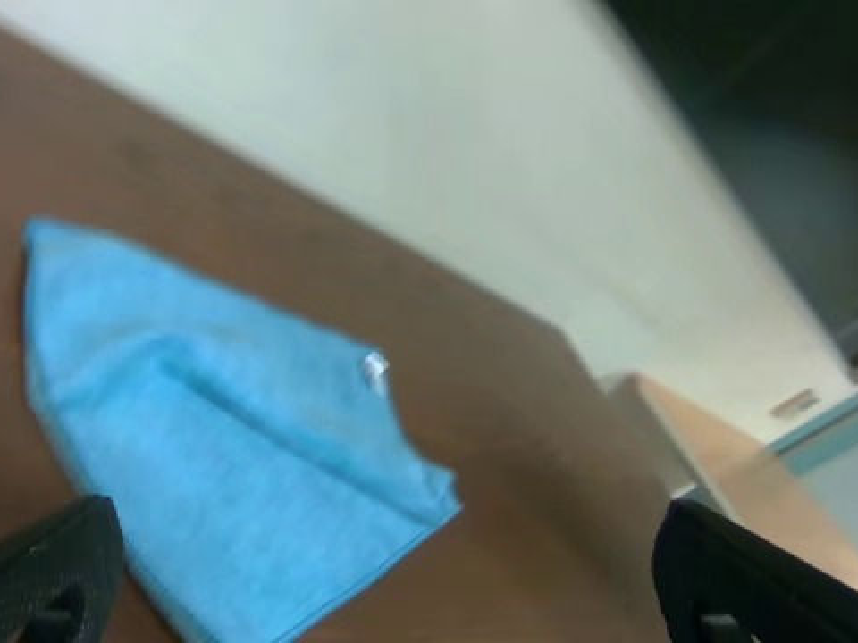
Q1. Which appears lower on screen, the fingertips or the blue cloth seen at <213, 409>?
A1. The fingertips

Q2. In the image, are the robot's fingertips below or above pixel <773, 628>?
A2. Above

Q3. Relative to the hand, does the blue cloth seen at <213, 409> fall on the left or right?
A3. Left

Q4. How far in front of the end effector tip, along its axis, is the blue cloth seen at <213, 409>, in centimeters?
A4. Around 21.8 centimeters

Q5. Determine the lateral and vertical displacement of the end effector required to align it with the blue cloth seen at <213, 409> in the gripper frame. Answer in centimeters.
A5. Left: 10.1 centimeters, then down: 12.7 centimeters

